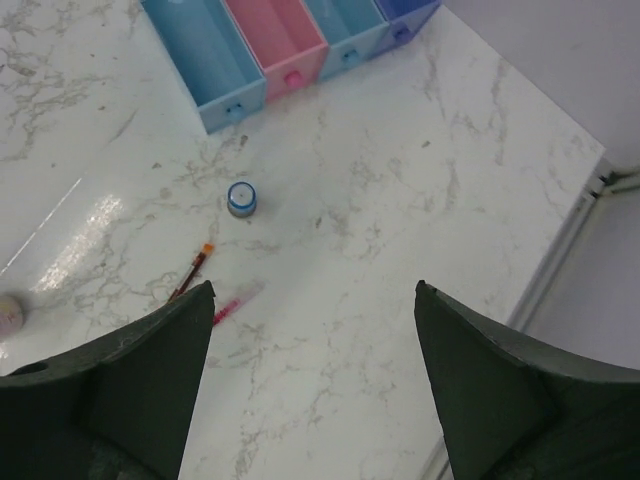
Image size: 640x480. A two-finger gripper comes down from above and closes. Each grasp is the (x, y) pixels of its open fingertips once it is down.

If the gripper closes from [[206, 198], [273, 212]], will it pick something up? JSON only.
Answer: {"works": true}

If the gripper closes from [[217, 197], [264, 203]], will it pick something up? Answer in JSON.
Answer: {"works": true}

